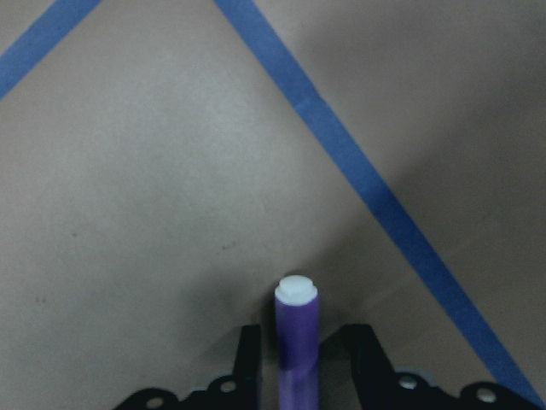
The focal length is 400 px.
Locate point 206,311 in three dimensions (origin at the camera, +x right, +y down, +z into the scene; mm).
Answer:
(-27, 42, 158)

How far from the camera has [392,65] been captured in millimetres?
131

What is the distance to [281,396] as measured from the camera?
0.515ft

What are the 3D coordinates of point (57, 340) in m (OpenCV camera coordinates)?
(-0.091, 0.056, 0.164)

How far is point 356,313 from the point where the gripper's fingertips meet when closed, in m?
0.025

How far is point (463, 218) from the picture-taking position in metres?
0.143

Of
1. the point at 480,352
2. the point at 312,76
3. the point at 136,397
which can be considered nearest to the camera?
the point at 136,397

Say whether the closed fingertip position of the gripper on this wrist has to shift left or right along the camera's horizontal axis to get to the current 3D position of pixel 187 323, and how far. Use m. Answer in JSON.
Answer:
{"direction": "left", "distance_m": 0.048}

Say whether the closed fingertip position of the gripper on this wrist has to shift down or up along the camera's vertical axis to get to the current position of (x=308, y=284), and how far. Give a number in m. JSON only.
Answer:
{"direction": "up", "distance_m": 0.029}

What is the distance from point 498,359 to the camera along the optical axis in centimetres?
15.6

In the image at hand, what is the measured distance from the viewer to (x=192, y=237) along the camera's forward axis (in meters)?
0.150

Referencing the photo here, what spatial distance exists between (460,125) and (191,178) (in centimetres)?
9.6

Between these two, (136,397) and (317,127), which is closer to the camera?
(136,397)

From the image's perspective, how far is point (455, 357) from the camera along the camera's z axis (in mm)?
157

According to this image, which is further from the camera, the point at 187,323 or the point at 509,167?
the point at 187,323

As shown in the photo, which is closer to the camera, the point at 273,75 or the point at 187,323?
the point at 273,75

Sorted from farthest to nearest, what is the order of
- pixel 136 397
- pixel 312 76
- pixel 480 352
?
pixel 480 352 > pixel 312 76 > pixel 136 397

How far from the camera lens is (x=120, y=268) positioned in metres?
0.155

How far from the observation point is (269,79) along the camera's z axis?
134mm

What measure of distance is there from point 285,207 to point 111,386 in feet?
0.357

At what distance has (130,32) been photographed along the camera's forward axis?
13.3cm

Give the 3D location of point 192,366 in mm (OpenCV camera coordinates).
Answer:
(-34, 66, 164)

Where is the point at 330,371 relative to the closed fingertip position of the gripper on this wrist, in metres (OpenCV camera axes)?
(0.010, 0.010, 0.001)

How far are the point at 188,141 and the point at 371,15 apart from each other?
7.4cm

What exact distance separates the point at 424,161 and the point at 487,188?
0.97 inches

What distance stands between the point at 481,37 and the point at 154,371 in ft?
0.573

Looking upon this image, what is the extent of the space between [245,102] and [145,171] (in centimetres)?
4.4
